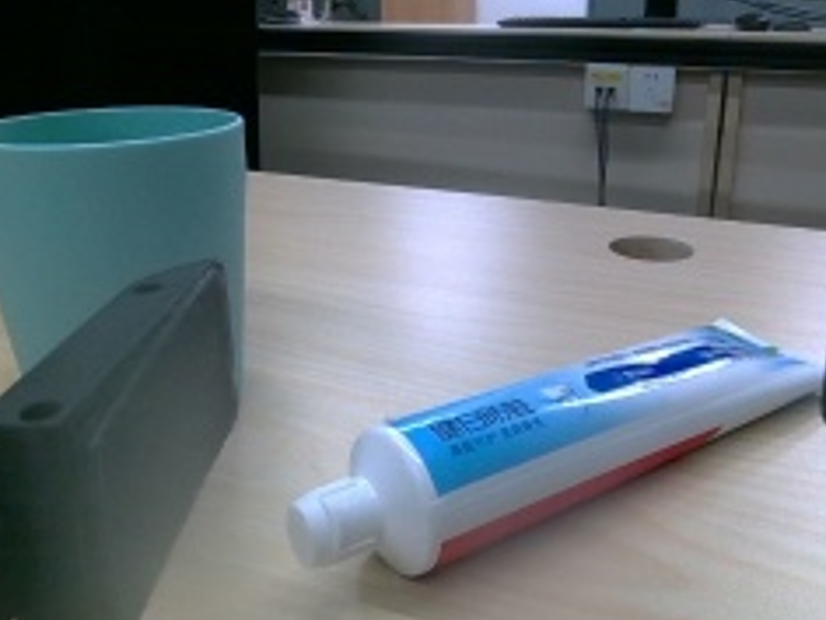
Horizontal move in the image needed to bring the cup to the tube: right.
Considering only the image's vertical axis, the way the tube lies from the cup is down.
